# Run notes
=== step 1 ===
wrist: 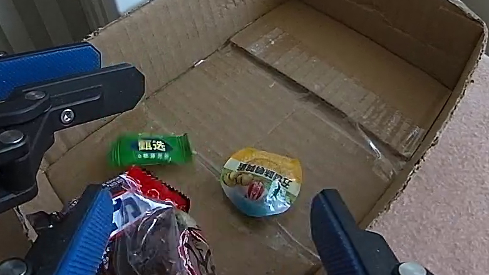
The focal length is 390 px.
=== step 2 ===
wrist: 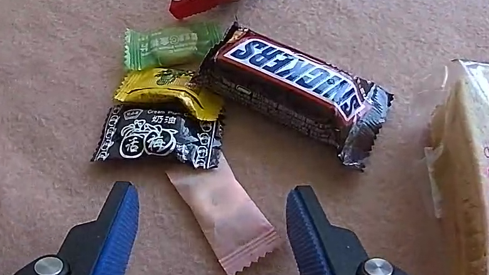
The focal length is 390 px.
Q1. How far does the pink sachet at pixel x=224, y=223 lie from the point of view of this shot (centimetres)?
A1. 12.9

